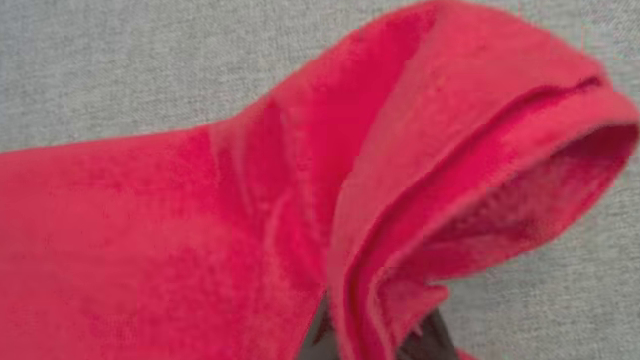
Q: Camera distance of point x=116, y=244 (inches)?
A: approximately 5.9 in
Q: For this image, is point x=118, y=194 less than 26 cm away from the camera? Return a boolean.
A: true
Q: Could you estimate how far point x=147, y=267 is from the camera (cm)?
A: approximately 14.5 cm
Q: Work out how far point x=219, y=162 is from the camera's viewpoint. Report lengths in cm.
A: approximately 15.0 cm
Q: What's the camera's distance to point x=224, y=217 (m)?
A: approximately 0.145 m
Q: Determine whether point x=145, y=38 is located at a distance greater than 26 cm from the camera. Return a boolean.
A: false
